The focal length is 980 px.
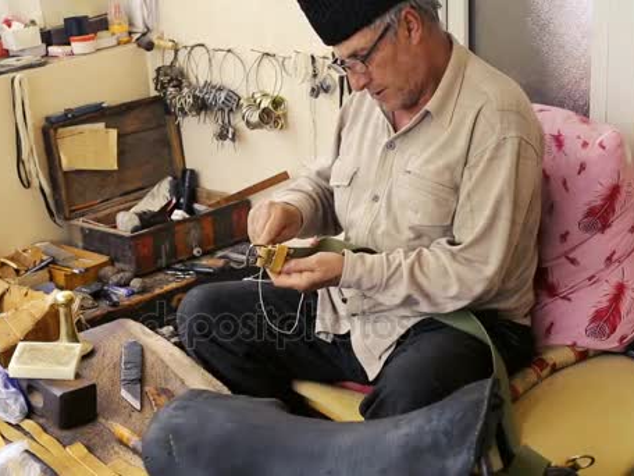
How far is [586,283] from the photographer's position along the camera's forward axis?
2.13m

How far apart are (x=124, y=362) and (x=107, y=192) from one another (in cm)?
162

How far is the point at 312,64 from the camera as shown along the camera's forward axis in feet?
10.1

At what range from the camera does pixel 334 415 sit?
202 cm

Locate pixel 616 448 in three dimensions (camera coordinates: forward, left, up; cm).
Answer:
(179, -54, -38)

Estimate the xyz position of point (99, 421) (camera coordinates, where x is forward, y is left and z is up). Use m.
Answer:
(1.92, 0.43, -0.36)

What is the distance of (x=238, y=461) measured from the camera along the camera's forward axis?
3.98 feet

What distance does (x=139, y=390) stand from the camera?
6.56 ft

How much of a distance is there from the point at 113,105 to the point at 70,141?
232 millimetres

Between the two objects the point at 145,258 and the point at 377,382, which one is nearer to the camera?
the point at 377,382

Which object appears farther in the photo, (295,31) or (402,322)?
(295,31)

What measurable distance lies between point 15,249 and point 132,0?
3.38 ft

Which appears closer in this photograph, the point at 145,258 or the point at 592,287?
the point at 592,287

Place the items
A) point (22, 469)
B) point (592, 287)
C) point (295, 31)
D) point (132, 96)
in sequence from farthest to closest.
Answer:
point (132, 96) > point (295, 31) > point (592, 287) > point (22, 469)

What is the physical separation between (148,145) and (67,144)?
335mm

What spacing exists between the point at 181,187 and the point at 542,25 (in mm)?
1622

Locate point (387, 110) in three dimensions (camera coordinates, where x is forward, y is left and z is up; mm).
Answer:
(2073, -148, 268)

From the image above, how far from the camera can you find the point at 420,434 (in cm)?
112

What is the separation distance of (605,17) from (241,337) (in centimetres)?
110

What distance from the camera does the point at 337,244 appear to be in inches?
83.8

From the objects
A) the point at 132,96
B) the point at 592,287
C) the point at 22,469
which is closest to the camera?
the point at 22,469

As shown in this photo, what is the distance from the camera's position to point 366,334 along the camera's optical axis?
2.05 m

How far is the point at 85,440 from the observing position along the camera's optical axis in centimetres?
185
